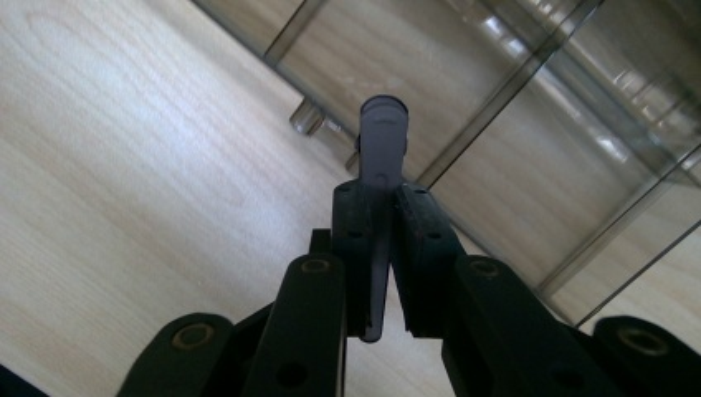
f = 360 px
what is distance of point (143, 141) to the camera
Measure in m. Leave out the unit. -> 0.142
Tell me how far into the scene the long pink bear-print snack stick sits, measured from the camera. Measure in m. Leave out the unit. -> Not in the image.
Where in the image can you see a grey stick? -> (381, 166)
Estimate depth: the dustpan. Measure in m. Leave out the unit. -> Not in this picture.
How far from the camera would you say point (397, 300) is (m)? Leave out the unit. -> 0.157
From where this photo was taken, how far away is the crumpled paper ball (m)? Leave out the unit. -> Not in this picture.
